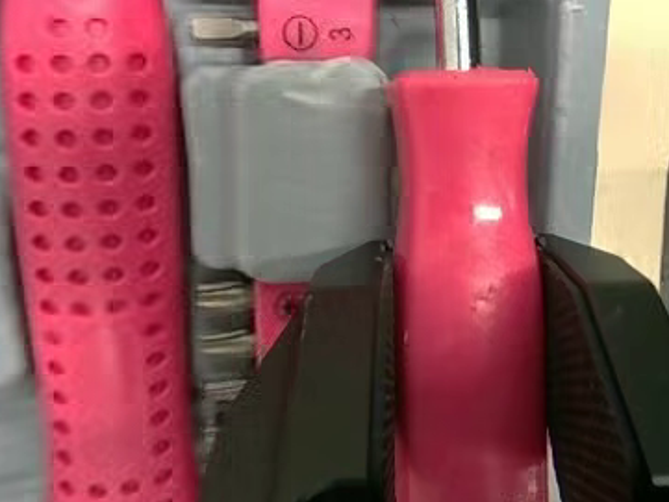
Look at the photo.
Along the viewing direction, how far away is the surface at (89, 126)? (Unit: inches) Digits only. -> 4.3
The dotted pink handle at (95, 215) and the surface at (564, 269): which of them is farther from the lens? -> dotted pink handle at (95, 215)
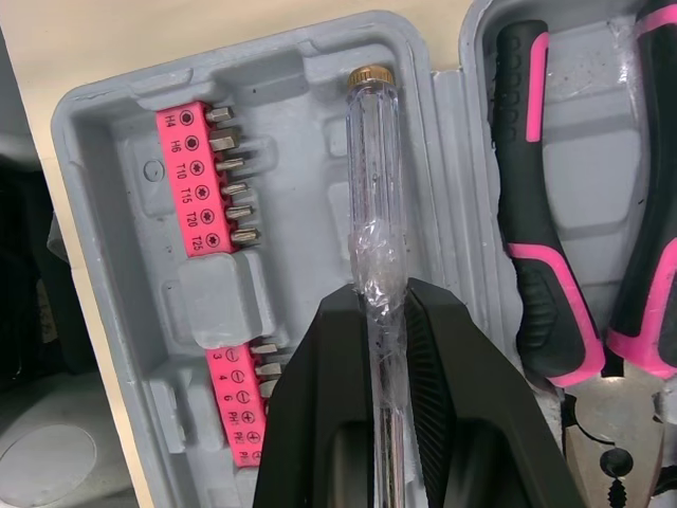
Along the viewing direction, how far away is the surface at (339, 146)? (Unit: inches) Digits only. -> 5.2
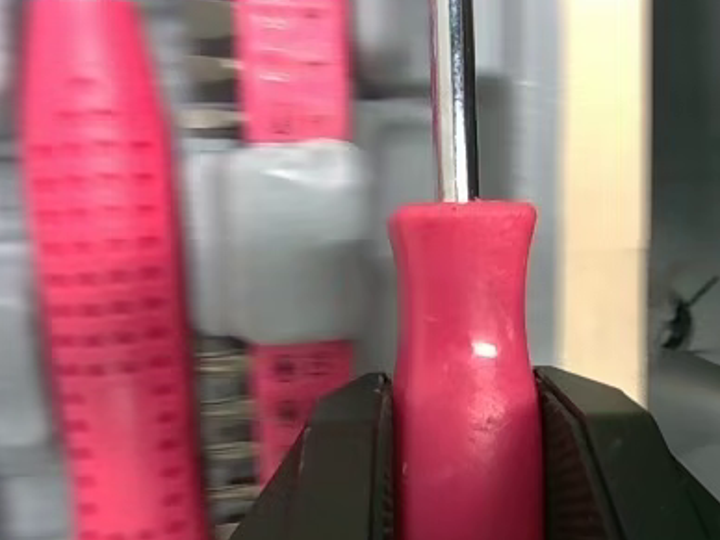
Along the viewing direction, how far away is the surface at (399, 360)? (Unit: inches) Digits only. -> 3.6
